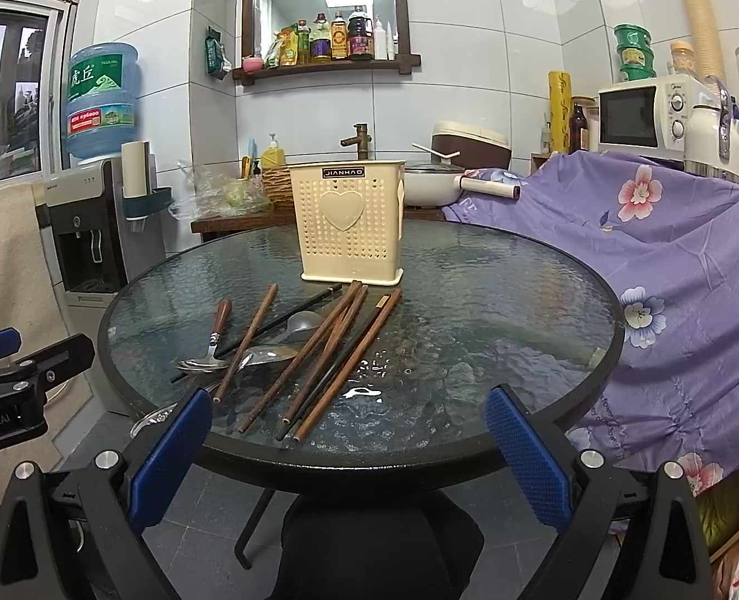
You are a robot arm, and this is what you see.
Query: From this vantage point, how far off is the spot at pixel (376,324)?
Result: approx. 32.9 centimetres
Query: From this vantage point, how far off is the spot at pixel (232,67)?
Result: approx. 112.5 centimetres
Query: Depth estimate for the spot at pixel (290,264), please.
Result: approx. 53.8 centimetres
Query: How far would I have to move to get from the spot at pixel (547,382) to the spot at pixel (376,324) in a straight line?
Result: approx. 16.8 centimetres
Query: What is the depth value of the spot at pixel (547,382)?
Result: approx. 24.4 centimetres
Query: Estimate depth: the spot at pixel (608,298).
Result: approx. 37.8 centimetres
